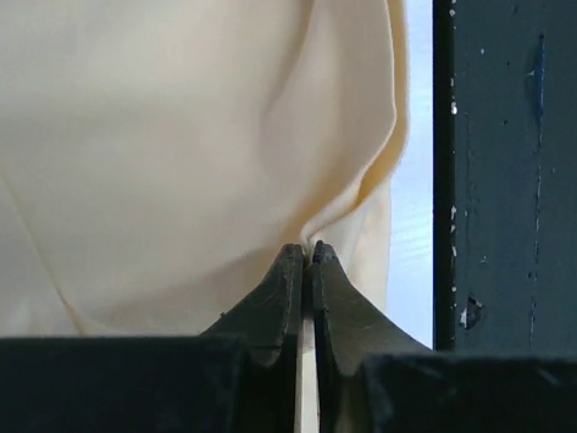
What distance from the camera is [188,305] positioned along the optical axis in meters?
0.190

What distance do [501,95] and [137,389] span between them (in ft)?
0.844

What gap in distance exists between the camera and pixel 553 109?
0.872ft

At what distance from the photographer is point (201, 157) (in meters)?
0.179

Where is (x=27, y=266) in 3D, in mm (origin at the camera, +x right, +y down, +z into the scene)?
(-87, 17, 161)

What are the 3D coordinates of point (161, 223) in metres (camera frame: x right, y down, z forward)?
(-0.047, 0.003, 0.178)

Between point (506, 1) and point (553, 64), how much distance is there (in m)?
0.051

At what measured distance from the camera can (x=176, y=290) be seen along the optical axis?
18.7 cm

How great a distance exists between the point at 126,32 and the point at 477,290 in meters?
0.225

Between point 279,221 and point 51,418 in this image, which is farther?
point 279,221

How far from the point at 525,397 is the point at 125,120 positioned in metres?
0.157

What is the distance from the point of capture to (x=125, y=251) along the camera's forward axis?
17.5cm

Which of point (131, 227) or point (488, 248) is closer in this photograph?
point (131, 227)

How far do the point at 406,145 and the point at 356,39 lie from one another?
0.197 ft

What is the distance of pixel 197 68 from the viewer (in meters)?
0.171

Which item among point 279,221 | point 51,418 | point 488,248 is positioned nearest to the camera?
point 51,418

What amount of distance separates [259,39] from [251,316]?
125 mm

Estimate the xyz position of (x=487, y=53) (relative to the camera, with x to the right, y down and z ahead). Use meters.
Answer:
(0.101, -0.083, 0.234)

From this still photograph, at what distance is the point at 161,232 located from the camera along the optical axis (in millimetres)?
179

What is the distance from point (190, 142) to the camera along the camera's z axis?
0.176 meters

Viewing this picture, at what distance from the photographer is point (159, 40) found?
0.163 meters

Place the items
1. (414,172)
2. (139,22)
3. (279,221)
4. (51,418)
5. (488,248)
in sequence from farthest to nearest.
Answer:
(488,248), (414,172), (279,221), (139,22), (51,418)

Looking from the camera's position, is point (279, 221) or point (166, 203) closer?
point (166, 203)
